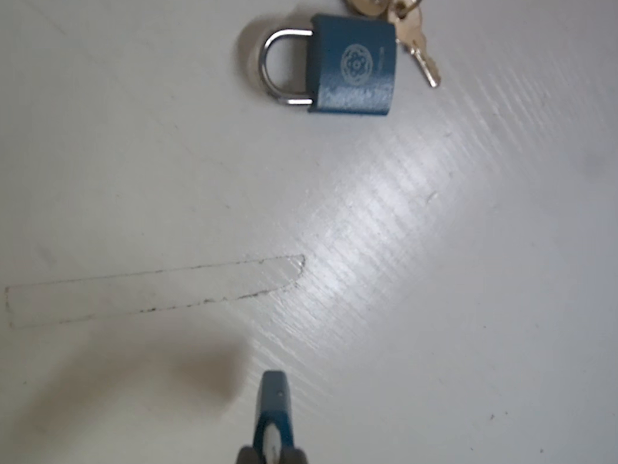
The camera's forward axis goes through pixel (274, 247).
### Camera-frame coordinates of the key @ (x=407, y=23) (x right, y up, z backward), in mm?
(42, 67, -124)

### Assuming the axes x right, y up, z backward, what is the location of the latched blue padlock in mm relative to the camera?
(22, 53, -112)

